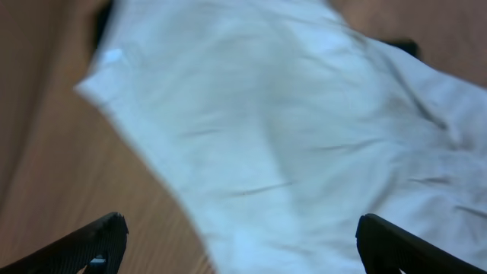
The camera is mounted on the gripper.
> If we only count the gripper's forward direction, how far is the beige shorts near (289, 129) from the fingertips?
roughly 14.4cm
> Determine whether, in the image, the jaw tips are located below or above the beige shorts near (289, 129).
below
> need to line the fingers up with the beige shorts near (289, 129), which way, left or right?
right
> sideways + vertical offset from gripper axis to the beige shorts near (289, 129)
right 4.5cm, down 2.1cm
